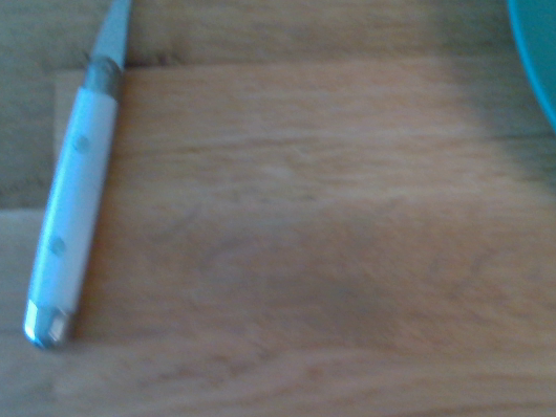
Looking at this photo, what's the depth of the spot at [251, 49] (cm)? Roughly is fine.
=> 25 cm
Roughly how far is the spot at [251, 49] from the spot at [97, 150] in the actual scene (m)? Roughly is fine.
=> 0.07 m
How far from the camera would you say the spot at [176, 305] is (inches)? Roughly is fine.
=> 9 in
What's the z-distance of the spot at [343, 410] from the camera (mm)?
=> 219 mm
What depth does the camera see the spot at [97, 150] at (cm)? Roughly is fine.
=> 24 cm
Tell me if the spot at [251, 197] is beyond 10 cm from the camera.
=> Yes
